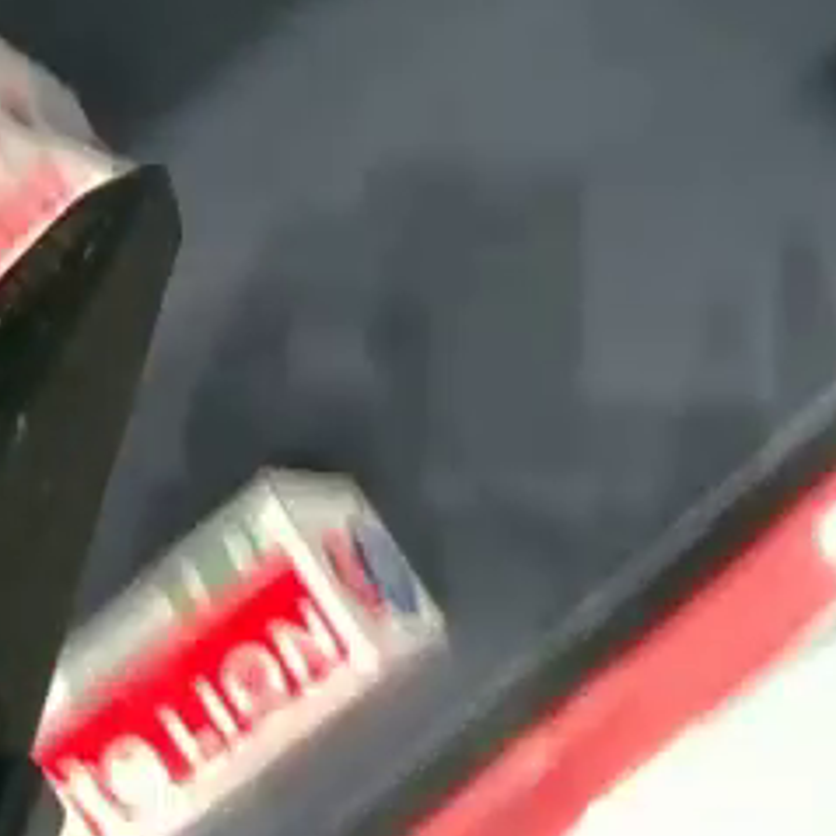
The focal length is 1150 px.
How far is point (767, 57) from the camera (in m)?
0.237
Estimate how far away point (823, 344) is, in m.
0.222
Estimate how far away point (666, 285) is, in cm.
23.0
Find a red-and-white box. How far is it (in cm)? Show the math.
Position in the image: (278, 613)
Endpoints: (137, 581), (276, 762)
Size in the image = √((276 − 137)² + (762 − 581)²) = 228 px
Actual size ≈ 4.2 cm
Depth = focal length × actual size ÷ size in the image = 1150 × 4.2 ÷ 228 = 21.2 cm
